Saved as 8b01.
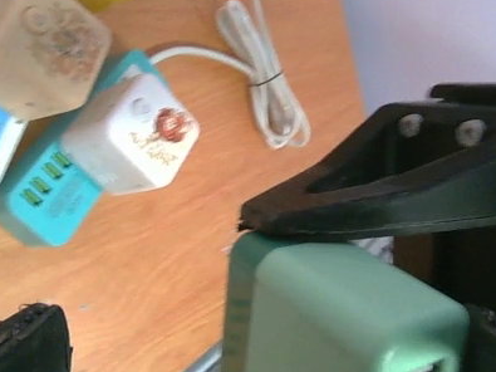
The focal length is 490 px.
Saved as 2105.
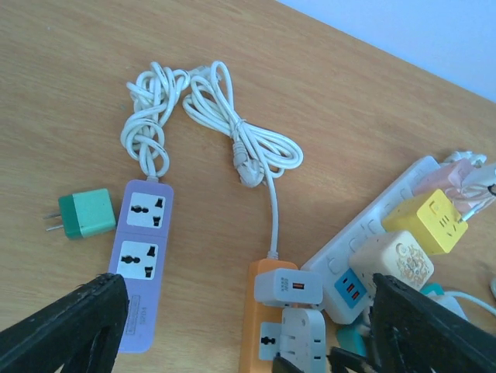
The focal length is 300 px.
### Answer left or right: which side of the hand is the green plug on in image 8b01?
right

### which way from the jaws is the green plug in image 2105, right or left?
left

